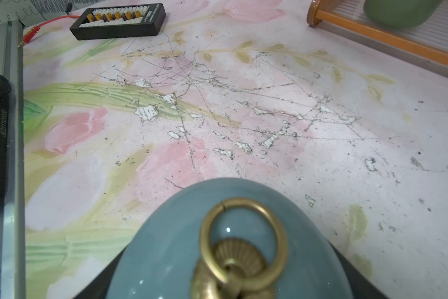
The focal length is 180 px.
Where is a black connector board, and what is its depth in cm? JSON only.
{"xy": [115, 27], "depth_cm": 29.0}
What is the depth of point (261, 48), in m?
0.26
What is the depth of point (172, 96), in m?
0.22
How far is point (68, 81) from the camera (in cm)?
24.9
